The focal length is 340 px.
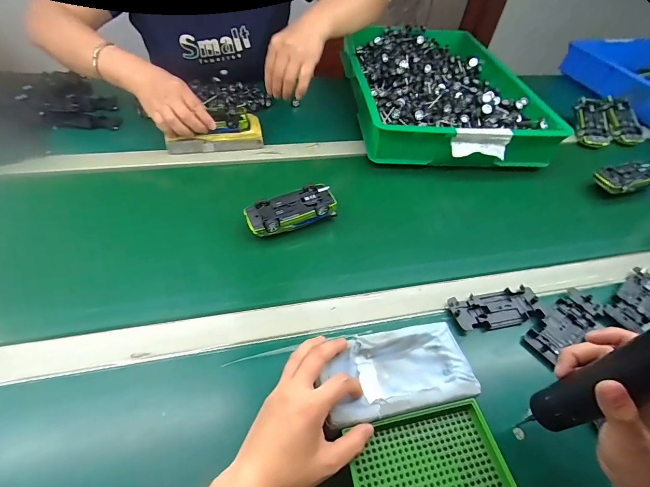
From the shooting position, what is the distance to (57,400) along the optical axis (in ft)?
1.048

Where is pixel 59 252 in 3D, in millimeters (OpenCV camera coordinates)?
(-439, 15, 560)

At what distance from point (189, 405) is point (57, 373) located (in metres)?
0.136

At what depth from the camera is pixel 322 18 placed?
54.4 cm

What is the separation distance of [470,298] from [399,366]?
0.473 ft

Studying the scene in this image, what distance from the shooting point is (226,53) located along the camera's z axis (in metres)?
0.723

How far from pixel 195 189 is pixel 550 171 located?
0.692 meters

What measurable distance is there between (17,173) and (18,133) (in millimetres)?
99

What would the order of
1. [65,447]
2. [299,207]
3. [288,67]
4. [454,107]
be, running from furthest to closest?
[454,107] > [288,67] > [299,207] > [65,447]

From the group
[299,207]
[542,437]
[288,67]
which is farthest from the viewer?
[288,67]

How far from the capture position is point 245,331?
0.399 metres

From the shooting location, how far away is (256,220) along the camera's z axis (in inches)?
18.52

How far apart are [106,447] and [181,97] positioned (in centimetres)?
48.7

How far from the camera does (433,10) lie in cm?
159.3

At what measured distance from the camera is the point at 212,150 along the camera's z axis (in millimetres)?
595

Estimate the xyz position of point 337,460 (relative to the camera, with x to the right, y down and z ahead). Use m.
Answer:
(0.010, 0.178, 0.276)

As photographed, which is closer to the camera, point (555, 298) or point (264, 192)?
point (555, 298)

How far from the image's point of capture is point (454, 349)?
0.363 meters

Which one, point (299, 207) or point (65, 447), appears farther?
point (299, 207)

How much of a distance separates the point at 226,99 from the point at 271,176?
17.4 centimetres

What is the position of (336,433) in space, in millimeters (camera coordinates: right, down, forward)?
(10, 174, 310)

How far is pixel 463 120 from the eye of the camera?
0.656 meters

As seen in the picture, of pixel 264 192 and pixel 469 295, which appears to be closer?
pixel 469 295
